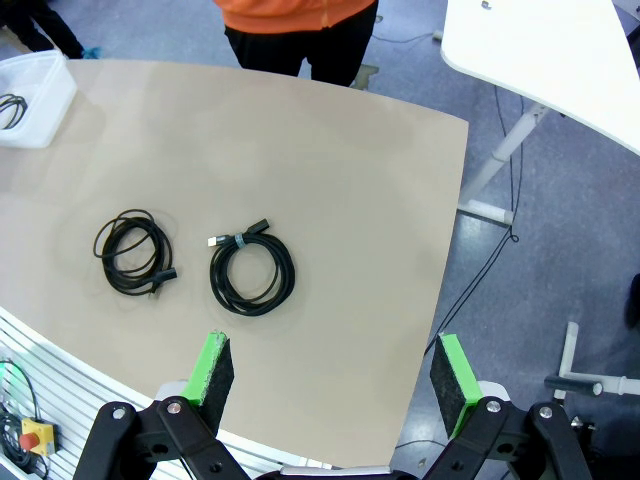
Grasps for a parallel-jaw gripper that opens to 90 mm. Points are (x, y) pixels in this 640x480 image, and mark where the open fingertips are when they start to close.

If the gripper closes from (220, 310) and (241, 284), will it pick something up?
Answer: Yes

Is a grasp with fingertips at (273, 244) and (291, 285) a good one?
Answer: No

